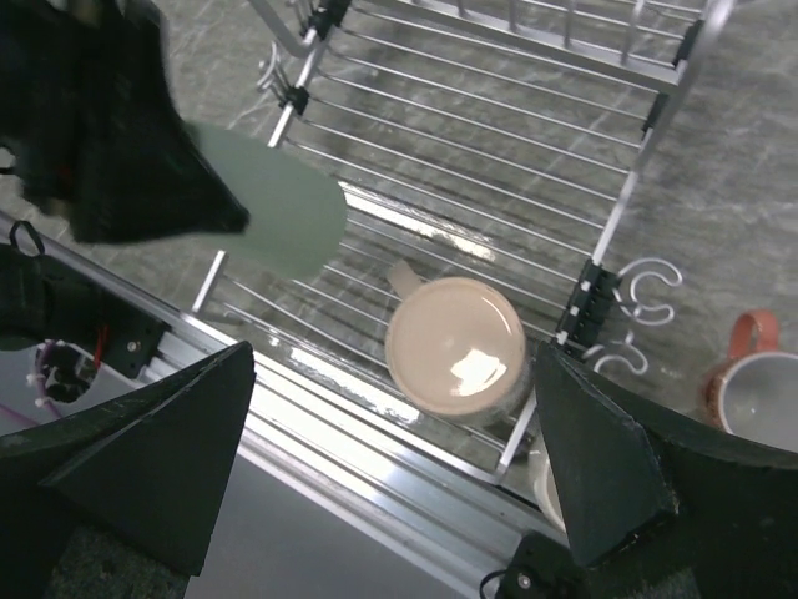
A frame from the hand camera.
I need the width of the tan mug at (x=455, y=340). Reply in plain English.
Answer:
7.6 cm wide.
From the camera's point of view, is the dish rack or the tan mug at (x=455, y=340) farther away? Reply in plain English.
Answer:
The farther one is the dish rack.
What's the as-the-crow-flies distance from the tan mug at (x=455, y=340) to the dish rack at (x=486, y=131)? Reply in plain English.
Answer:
About 27.3 cm, straight-line.
